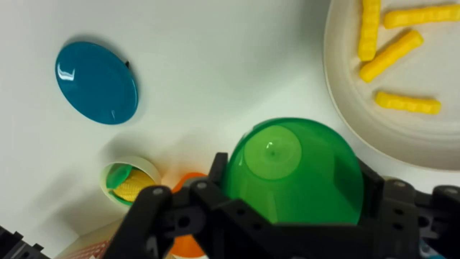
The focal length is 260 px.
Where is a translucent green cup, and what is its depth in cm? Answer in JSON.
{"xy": [298, 172], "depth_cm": 16.4}
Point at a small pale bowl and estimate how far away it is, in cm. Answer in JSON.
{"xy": [145, 163], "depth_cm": 33.0}
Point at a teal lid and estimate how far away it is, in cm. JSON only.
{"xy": [97, 82], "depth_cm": 29.9}
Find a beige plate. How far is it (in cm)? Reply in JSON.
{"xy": [345, 90], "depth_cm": 24.9}
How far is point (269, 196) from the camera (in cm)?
16.2
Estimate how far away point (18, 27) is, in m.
0.287
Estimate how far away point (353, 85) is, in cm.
25.0
